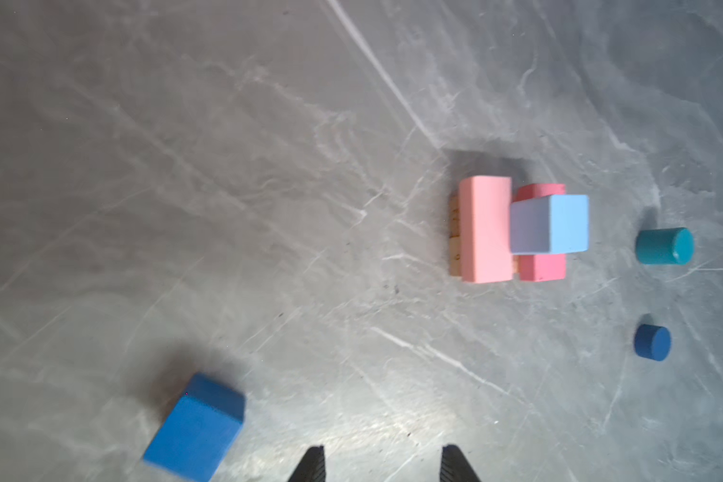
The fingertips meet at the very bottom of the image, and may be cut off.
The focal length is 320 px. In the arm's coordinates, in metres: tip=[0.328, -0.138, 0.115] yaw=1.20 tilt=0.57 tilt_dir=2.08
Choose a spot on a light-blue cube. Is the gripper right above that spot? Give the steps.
Light-blue cube: pixel (549, 222)
Spot straight below the gripper: (313, 367)
Offset right in the image: about 0.118 m
Offset up in the image: about 0.078 m
Image right, in the arm's axes = (cos(yaw), sin(yaw)) = (cos(1.20), sin(1.20)) = (0.362, 0.932)
Image up, in the arm's axes = (-sin(yaw), cos(yaw)) = (-0.932, 0.362)
Move = offset right * image right + offset up * image up = 0.118 * (0.362, 0.932) + 0.078 * (-0.932, 0.362) = (-0.030, 0.138) m
Goal = tip + move = (0.328, -0.138) + (-0.030, 0.138) = (0.298, 0.000) m
Length of the move = sqrt((-0.030)^2 + 0.138^2) = 0.141 m
Lined up (within 0.02 m)? 0.141 >= 0.02, so no
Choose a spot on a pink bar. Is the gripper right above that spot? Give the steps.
Pink bar: pixel (486, 194)
Spot straight below the gripper: (313, 367)
Offset right in the image: about 0.099 m
Offset up in the image: about 0.096 m
Image right, in the arm's axes = (cos(yaw), sin(yaw)) = (cos(1.20), sin(1.20)) = (0.362, 0.932)
Image up, in the arm's axes = (-sin(yaw), cos(yaw)) = (-0.932, 0.362)
Move = offset right * image right + offset up * image up = 0.099 * (0.362, 0.932) + 0.096 * (-0.932, 0.362) = (-0.054, 0.127) m
Goal = tip + move = (0.328, -0.138) + (-0.054, 0.127) = (0.274, -0.011) m
Length of the move = sqrt((-0.054)^2 + 0.127^2) = 0.138 m
Lined up (within 0.02 m)? 0.138 >= 0.02, so no
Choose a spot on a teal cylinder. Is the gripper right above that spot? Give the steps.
Teal cylinder: pixel (664, 246)
Spot straight below the gripper: (313, 367)
Offset right in the image: about 0.295 m
Offset up in the image: about 0.072 m
Image right, in the arm's axes = (cos(yaw), sin(yaw)) = (cos(1.20), sin(1.20)) = (0.362, 0.932)
Image up, in the arm's axes = (-sin(yaw), cos(yaw)) = (-0.932, 0.362)
Move = offset right * image right + offset up * image up = 0.295 * (0.362, 0.932) + 0.072 * (-0.932, 0.362) = (0.040, 0.301) m
Goal = tip + move = (0.328, -0.138) + (0.040, 0.301) = (0.368, 0.163) m
Length of the move = sqrt(0.040^2 + 0.301^2) = 0.304 m
Lined up (within 0.02 m)? 0.304 >= 0.02, so no
